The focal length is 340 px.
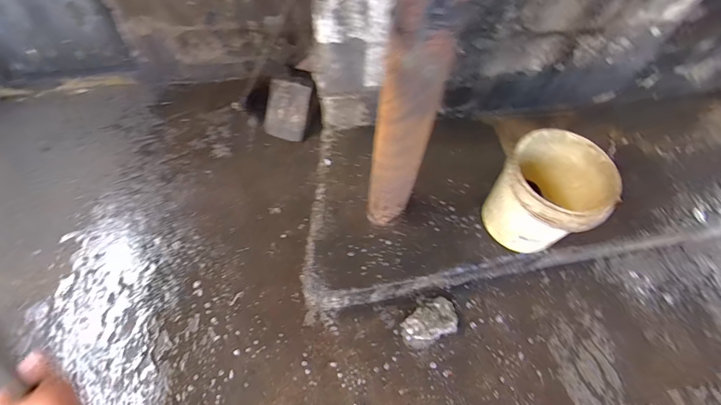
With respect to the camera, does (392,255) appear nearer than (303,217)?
Yes

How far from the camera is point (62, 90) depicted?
1.77 metres

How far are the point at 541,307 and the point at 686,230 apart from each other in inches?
29.33

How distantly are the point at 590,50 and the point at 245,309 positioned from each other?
5.846 feet

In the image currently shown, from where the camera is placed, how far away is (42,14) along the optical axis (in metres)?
1.50

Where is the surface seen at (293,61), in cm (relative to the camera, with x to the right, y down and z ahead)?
(-35.2, -73.8, 179.9)

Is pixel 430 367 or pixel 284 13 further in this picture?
pixel 284 13

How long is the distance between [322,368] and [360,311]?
0.25 metres

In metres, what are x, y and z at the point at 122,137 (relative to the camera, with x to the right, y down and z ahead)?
(-1.187, -0.325, 1.713)

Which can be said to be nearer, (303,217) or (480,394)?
(480,394)

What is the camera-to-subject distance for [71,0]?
1462 millimetres

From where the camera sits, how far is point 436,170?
4.915ft

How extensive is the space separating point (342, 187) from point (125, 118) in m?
1.23

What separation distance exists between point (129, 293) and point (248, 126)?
0.93 meters

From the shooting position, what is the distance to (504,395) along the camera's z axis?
1258 millimetres

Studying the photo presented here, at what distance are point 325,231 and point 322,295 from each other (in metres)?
0.25

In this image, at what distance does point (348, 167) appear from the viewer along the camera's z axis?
59.25 inches

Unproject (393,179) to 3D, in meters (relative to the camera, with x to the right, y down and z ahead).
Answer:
(0.100, -0.068, 1.029)

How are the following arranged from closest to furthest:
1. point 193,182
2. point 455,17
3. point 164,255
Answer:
point 455,17 → point 164,255 → point 193,182

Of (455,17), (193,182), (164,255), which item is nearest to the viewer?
(455,17)

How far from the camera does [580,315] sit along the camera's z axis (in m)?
1.42

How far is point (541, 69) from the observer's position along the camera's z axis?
4.958ft

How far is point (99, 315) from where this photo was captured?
51.77 inches
